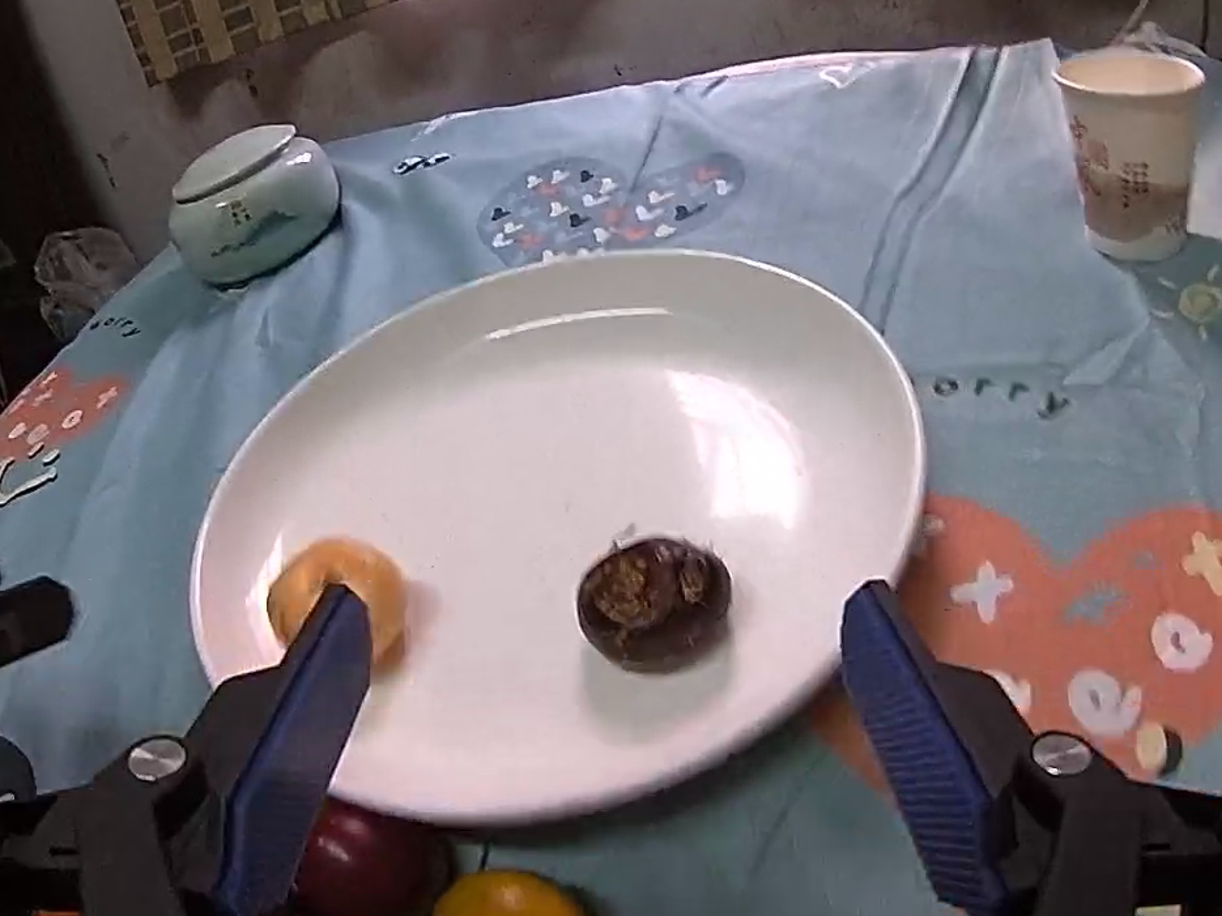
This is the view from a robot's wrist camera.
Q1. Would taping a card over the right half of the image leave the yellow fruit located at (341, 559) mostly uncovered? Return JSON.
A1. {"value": "yes"}

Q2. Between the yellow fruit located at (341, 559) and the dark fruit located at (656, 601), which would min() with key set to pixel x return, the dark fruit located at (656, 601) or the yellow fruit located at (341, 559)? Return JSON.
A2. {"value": "the yellow fruit"}

